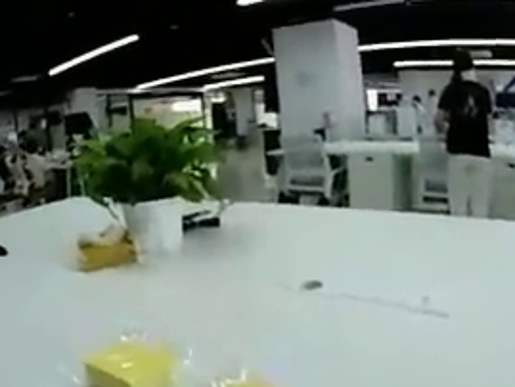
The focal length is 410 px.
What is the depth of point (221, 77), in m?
5.582
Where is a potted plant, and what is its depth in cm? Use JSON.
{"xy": [146, 169], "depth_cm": 87.8}
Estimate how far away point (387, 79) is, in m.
5.629
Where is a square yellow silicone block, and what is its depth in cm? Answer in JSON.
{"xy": [129, 374], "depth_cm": 41.5}
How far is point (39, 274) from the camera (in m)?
0.900
